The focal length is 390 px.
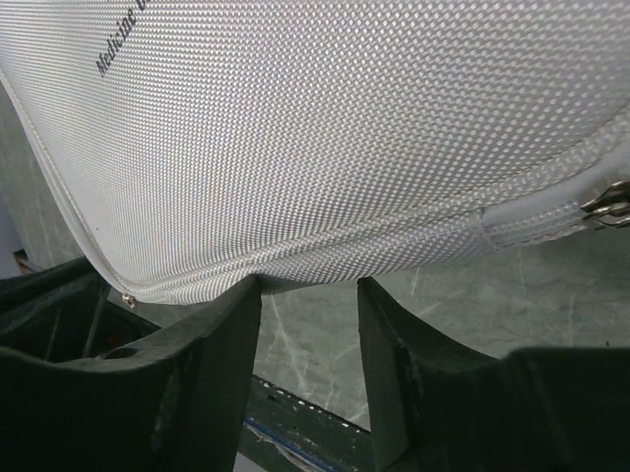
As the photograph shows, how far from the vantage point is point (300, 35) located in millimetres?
104

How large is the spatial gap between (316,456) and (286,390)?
0.063 meters

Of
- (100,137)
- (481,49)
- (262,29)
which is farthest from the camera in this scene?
(100,137)

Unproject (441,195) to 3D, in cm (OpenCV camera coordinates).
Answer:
(3.1, -1.0, 10.0)

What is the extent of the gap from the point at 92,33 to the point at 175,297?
110mm

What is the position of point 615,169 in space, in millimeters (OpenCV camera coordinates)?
(64, -14, 84)

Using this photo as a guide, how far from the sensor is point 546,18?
0.257 feet

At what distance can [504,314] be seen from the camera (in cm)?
18.0

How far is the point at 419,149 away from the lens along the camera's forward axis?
9.8 centimetres

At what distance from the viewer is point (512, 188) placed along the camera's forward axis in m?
0.092

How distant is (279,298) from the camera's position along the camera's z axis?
278 millimetres

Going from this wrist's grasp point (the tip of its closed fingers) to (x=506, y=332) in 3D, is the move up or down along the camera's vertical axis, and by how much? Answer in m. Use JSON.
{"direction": "down", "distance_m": 0.029}

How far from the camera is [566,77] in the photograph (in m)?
0.080

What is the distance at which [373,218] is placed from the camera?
0.110 m

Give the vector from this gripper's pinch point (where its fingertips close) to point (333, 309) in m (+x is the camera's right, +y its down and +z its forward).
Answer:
(0.012, 0.030, 0.099)

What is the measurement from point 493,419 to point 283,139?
0.095 meters

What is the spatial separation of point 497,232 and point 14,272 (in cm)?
83.2

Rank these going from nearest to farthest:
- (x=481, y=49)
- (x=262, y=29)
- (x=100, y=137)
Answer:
1. (x=481, y=49)
2. (x=262, y=29)
3. (x=100, y=137)

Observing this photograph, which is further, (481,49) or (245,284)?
(245,284)

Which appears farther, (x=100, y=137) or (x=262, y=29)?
(x=100, y=137)

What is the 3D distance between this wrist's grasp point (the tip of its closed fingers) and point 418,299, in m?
0.082

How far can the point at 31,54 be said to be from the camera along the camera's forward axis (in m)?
0.173

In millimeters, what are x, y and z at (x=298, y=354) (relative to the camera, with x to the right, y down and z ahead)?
(-18, 90, 287)

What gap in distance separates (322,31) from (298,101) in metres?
0.019

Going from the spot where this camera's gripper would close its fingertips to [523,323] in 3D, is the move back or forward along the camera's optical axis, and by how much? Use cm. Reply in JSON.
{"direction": "forward", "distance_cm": 2.7}

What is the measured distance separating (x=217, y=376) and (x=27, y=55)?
18.1 centimetres
